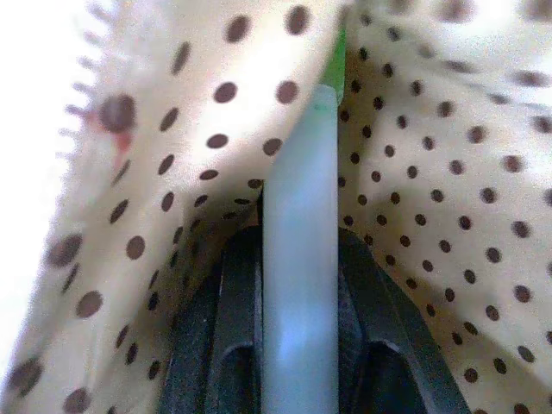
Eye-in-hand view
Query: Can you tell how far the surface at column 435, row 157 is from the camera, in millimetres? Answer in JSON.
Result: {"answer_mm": 81}
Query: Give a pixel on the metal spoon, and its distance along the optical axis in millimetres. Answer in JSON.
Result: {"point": null, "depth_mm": null}
